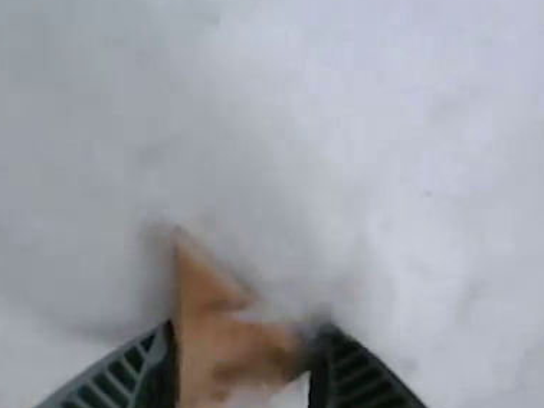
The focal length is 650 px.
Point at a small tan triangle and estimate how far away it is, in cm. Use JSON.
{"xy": [213, 319], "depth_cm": 11.1}
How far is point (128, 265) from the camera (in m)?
0.111
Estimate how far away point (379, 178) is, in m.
0.104
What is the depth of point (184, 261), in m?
0.108
